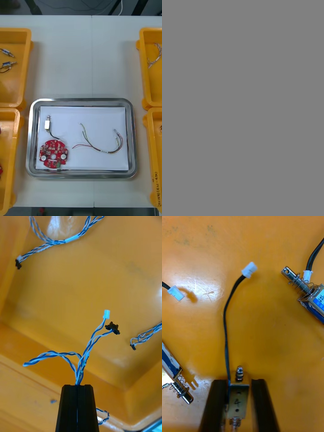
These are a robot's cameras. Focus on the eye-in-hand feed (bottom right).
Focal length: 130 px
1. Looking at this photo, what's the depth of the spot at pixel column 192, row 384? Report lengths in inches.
About 4.2 in
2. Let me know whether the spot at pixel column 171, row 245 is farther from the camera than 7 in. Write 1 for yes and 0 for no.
0
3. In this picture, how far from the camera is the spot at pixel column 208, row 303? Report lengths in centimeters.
About 9.6 cm
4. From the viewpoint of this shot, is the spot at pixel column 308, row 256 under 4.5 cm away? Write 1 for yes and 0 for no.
0
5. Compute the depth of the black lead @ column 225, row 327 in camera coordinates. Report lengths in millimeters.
About 98 mm
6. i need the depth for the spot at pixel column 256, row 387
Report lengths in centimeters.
About 9.1 cm
